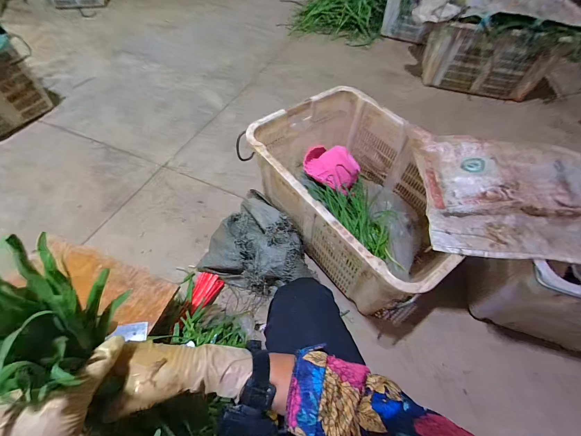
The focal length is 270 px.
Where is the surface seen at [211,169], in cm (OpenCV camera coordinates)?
(-38.4, -23.4, 130.8)

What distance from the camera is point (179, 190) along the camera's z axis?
47.71 inches

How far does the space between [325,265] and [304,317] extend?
1.518ft

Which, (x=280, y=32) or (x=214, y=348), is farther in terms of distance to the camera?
(x=280, y=32)

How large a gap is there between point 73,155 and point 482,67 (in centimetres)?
246.6

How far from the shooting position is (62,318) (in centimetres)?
22.7

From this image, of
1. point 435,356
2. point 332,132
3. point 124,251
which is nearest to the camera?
point 435,356

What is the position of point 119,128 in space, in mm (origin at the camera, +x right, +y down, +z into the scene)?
(-921, -479, 1446)

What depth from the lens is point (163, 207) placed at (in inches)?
45.29

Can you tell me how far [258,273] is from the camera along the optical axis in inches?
34.16

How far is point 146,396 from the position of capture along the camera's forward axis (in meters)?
0.276

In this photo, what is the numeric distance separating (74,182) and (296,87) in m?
1.289

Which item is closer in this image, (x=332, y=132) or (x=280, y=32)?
(x=332, y=132)

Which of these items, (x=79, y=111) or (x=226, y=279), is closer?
(x=226, y=279)

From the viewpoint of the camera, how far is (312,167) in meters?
1.021

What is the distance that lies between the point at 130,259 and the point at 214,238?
1.050ft

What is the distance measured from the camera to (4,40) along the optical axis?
1216 mm

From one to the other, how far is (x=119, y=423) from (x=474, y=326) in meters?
1.191

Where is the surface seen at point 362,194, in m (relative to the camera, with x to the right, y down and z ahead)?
(0.271, -0.089, 1.007)

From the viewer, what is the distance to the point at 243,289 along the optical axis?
3.187 ft

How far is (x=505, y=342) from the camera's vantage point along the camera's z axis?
0.950m

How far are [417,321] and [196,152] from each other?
1.224 metres

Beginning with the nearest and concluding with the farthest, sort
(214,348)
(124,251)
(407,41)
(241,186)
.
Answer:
1. (214,348)
2. (124,251)
3. (241,186)
4. (407,41)
